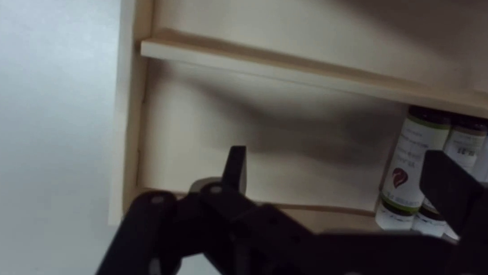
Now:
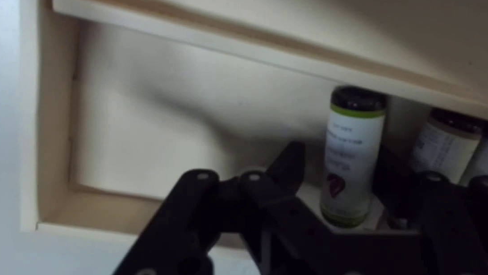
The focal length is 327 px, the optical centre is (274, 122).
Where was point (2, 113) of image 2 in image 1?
[88, 134]
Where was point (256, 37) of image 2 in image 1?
[286, 61]
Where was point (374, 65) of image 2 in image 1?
[382, 78]
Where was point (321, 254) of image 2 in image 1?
on the gripper
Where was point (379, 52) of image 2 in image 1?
[386, 67]
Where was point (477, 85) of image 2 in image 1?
[468, 88]
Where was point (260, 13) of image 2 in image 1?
[289, 43]
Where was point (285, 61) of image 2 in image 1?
[311, 80]
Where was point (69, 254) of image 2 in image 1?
hidden
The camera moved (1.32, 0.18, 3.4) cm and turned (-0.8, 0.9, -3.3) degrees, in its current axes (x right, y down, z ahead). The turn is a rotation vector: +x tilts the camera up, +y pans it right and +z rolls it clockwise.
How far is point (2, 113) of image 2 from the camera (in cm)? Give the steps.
In image 1: (88, 134)
Lens distortion: small
Without the rotation = (88, 134) rotated by (0.8, -0.9, 3.3) degrees = (81, 119)
Shift in x = 81 - 2 = 79 px
Pixels from centre = 81 - 274 = -193 px
Depth = (focal length * move right - pixels from centre * move ahead) / shift = (327 * 1.32 - (-193) * 3.4) / 79 = (431.64 - (-656.2)) / 79 = 1087.84 / 79 = 13.8 cm
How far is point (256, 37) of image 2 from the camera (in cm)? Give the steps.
In image 1: (286, 61)
Lens distortion: small
Without the rotation = (286, 61) rotated by (0.8, -0.9, 3.3) degrees = (285, 57)
Shift in x = 285 - 256 = 29 px
Pixels from centre = 285 - 274 = 11 px
Depth = (focal length * move right - pixels from centre * move ahead) / shift = (327 * 1.32 - 11 * 3.4) / 29 = (431.64 - 37.4) / 29 = 394.24 / 29 = 13.6 cm
